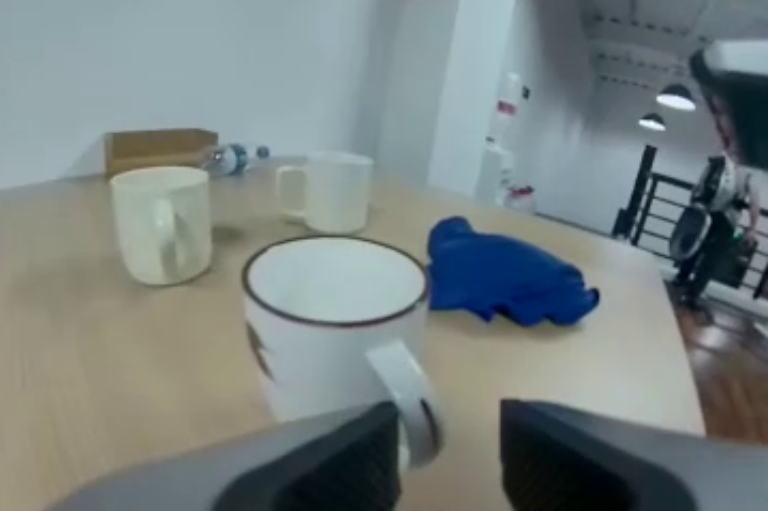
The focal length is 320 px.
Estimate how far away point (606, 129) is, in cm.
432.5
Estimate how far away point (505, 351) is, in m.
0.244
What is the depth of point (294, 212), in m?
0.399
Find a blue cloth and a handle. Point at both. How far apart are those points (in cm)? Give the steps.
Blue cloth: at (486, 274), depth ≈ 28.7 cm
Handle: at (296, 214), depth ≈ 39.9 cm
Offset in the image plane ≈ 23.4 cm
Depth offset = 39.9 - 28.7 = 11.2 cm
Distance = sqrt(offset in the image plane^2 + depth offset^2) = sqrt(23.4^2 + 11.2^2) = 25.9 cm
